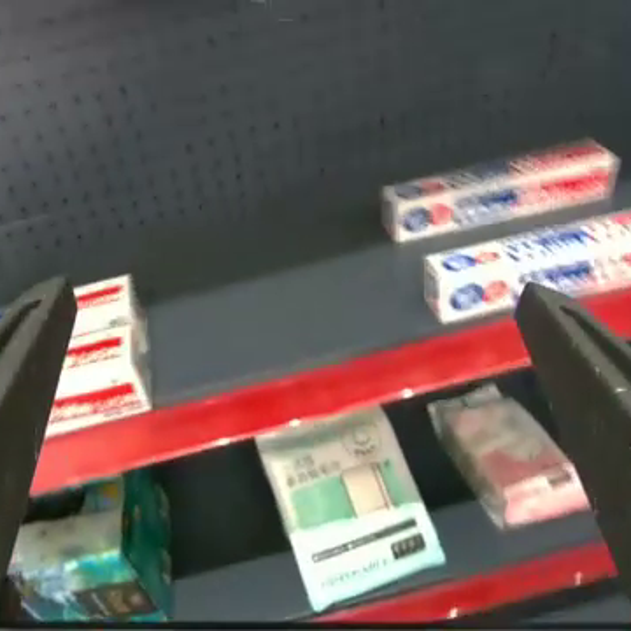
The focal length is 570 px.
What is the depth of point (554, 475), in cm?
73.1
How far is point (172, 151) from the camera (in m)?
0.620
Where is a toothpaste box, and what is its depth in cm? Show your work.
Location: (556, 177)
Opposite edges: (384, 215), (617, 164)
Span in pixels = √((617 − 384)² + (215 − 164)²) = 239 px
Physical span ≈ 21.4 cm
Depth = focal length × physical span ÷ span in pixels = 570 × 21.4 ÷ 239 = 51.0 cm
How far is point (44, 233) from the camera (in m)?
0.643
